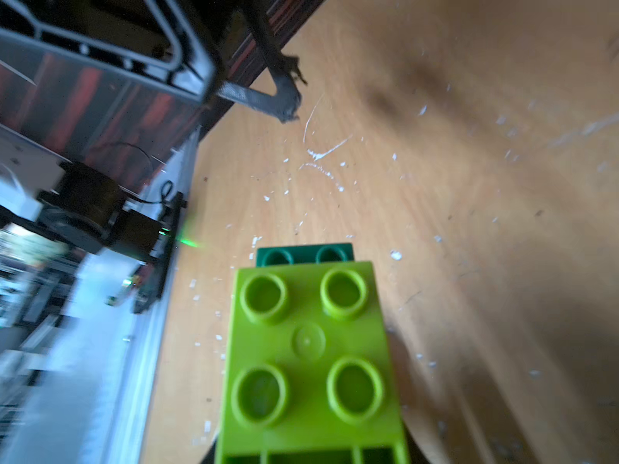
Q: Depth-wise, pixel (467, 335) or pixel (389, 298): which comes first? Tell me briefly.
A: Should be pixel (467, 335).
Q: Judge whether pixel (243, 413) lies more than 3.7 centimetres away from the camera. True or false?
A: true
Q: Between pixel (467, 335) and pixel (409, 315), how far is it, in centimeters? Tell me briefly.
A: It comes to 2.7 centimetres.
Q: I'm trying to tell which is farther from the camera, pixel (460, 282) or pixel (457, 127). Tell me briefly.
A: It's pixel (457, 127).
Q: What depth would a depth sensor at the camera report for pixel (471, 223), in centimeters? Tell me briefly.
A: About 13.7 centimetres from the camera.
